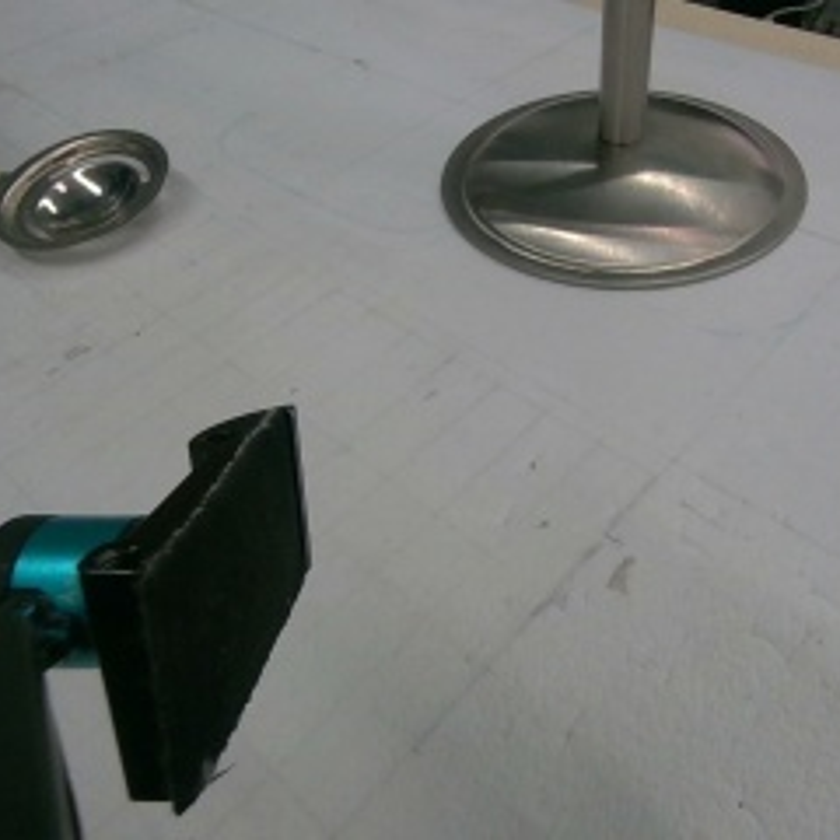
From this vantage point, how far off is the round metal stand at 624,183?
Approx. 0.295 metres.

